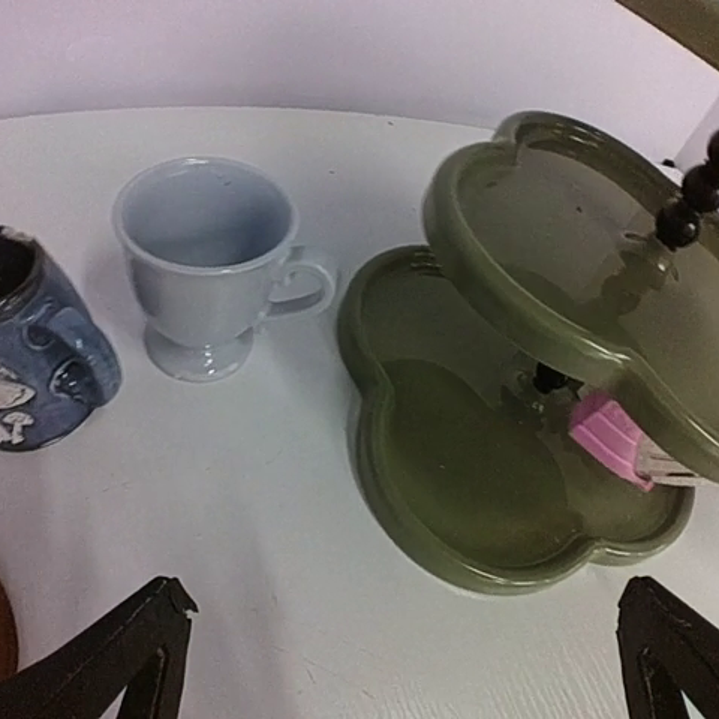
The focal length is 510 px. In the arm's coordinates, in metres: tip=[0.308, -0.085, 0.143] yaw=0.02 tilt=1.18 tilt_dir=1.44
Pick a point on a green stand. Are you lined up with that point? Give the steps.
Green stand: pixel (541, 195)
Where the gripper would land, going straight down: (302, 666)
Error right in the image ~ 0.074 m
Error up in the image ~ 0.200 m
Image right, in the arm's axes = (cos(yaw), sin(yaw)) = (cos(0.02), sin(0.02)) = (1.000, 0.020)
Image up, in the arm's axes = (-sin(yaw), cos(yaw)) = (-0.020, 1.000)
Move = error right * image right + error up * image up = 0.074 * (1.000, 0.020) + 0.200 * (-0.020, 1.000) = (0.070, 0.201) m
Target = tip + move = (0.308, -0.085) + (0.070, 0.201) = (0.378, 0.116) m
Length of the move = sqrt(0.070**2 + 0.201**2) = 0.213 m
Lined up (within 0.02 m)? 0.213 >= 0.02, so no
